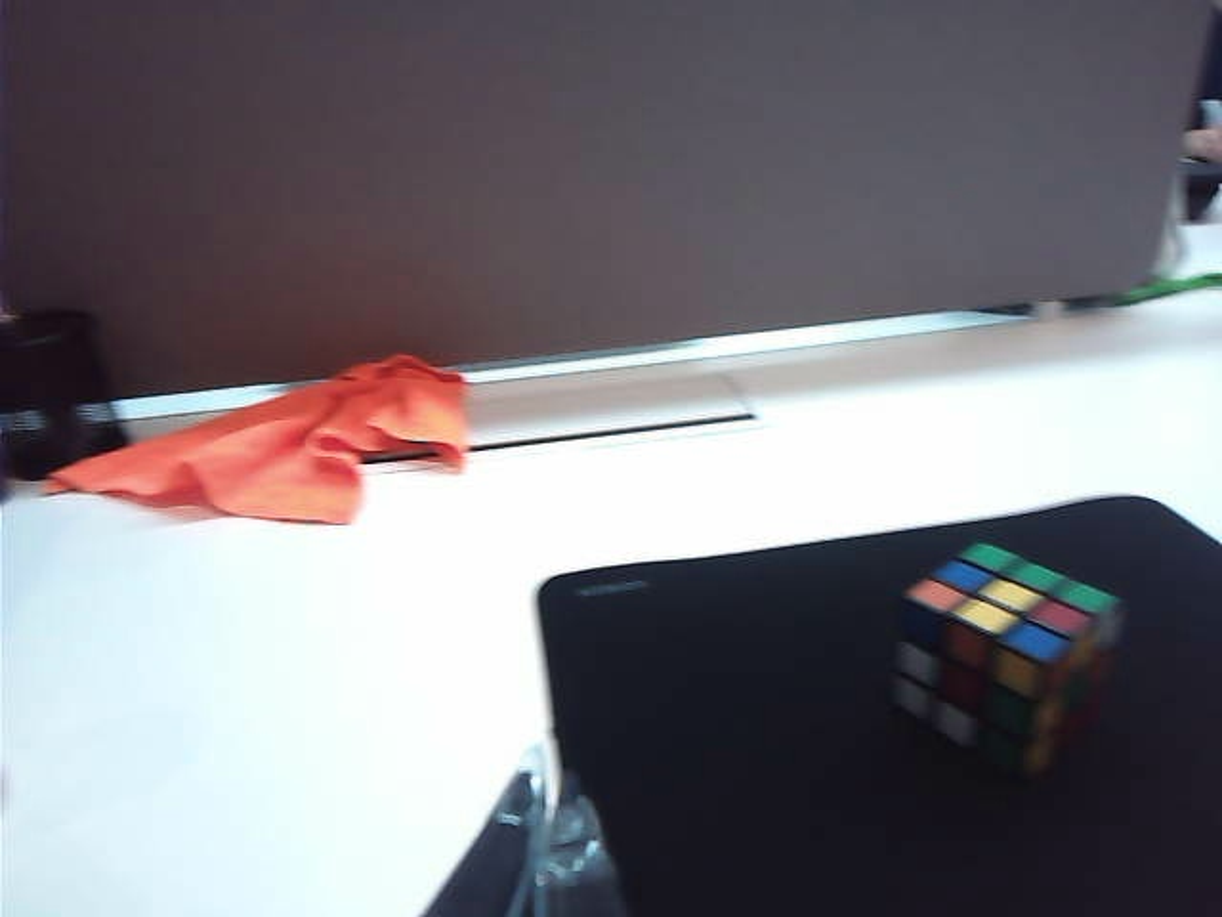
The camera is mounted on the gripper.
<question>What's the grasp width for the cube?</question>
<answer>3.4 inches</answer>
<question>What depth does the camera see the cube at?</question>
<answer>12.3 inches</answer>
